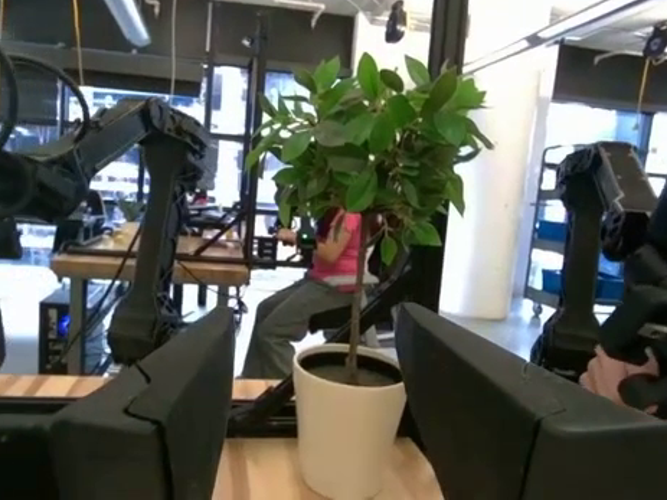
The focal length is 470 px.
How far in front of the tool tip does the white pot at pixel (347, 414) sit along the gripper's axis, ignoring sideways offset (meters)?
0.304 meters.
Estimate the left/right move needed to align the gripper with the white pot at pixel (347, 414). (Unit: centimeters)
Right by 6.9 centimeters.
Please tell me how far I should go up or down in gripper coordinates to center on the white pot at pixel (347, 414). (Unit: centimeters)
Down by 28.0 centimeters.
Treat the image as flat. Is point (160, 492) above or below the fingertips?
Below.
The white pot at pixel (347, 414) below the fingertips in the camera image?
Yes.
